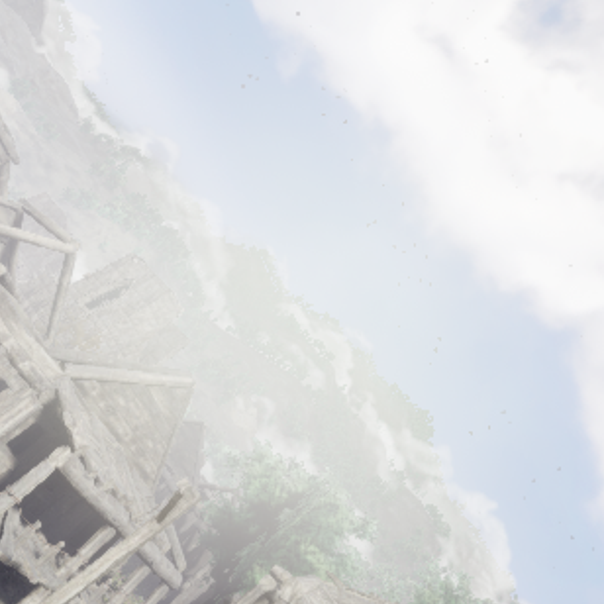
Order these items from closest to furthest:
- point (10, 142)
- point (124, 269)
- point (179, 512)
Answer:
point (179, 512), point (10, 142), point (124, 269)

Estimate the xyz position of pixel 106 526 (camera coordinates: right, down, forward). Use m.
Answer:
(-5.62, 6.68, 21.78)

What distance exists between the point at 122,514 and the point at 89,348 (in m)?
19.2

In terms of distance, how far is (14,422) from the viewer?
19.1m

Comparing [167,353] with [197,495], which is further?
[167,353]

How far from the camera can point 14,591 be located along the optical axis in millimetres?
22814

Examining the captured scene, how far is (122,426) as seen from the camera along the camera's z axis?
23258 millimetres

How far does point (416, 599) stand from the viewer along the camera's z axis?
108ft

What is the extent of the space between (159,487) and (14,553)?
27532 mm

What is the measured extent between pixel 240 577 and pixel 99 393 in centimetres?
1894

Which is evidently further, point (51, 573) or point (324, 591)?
point (51, 573)

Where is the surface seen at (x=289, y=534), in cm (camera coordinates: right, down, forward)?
(-21, 1255, 3718)

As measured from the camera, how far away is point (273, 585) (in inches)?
958

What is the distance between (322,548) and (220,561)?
536cm

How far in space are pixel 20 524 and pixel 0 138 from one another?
20178mm

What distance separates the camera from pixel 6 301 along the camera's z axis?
72.3 ft

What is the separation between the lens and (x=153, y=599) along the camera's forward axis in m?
26.8

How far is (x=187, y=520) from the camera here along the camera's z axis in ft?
159

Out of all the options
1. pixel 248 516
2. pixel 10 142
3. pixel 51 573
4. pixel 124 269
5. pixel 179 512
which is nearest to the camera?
pixel 179 512

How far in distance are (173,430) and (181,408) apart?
101cm

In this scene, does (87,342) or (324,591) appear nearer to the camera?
(324,591)

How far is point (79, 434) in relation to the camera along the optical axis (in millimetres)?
18674

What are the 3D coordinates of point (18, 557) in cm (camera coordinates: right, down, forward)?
(-705, 649, 1913)
